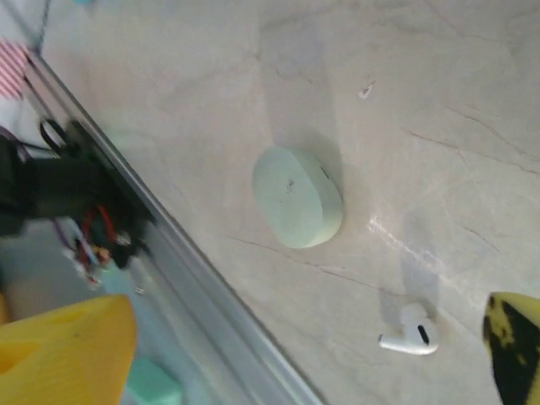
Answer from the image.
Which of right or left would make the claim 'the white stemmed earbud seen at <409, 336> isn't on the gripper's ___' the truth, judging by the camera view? Left
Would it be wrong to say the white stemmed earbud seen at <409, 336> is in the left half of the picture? Yes
